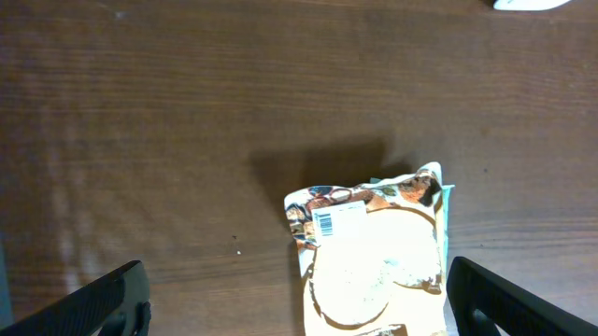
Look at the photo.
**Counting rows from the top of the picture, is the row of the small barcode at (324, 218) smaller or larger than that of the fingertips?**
smaller

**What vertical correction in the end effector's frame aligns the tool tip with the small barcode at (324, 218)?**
9.0 centimetres down

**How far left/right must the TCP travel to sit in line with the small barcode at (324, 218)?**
2.4 centimetres to the right

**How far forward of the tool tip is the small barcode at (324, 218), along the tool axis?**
15.9 centimetres

